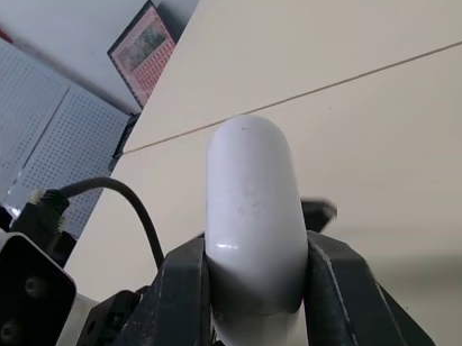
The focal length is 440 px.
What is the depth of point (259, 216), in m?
0.085
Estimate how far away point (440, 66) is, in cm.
25.8
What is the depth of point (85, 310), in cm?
18.5
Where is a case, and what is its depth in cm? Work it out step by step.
Position in the image: (248, 222)
Opposite edges: (205, 238), (305, 231)
Span in pixels = √((305 - 205)² + (238 - 231)²) = 100 px
Actual span ≈ 2.0 cm
Depth = focal length × actual span / span in pixels = 440 × 2.0 / 100 = 8.8 cm
